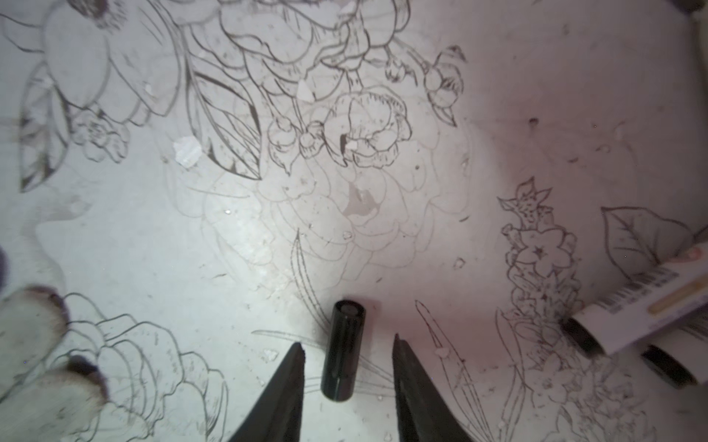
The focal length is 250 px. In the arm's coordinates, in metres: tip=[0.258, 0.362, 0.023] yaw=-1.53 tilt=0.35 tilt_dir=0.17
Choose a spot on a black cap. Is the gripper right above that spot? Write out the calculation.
Black cap: at (342, 350)
Going straight down, the gripper lands at: (349, 354)
Error right in the image ≈ -0.003 m
Error up in the image ≈ 0.002 m
Image right, in the arm's axes = (cos(yaw), sin(yaw)) = (cos(-1.53), sin(-1.53)) = (0.041, -0.999)
Image up, in the arm's axes = (-sin(yaw), cos(yaw)) = (0.999, 0.041)
Move = error right × image right + error up × image up = -0.003 × (0.041, -0.999) + 0.002 × (0.999, 0.041) = (0.002, 0.003) m
New position = tip + move = (0.258, 0.362) + (0.002, 0.003) = (0.260, 0.365) m
Length of the move = √(0.002² + 0.003²) = 0.004 m
Lined up (within 0.02 m)? 0.004 < 0.02, so yes
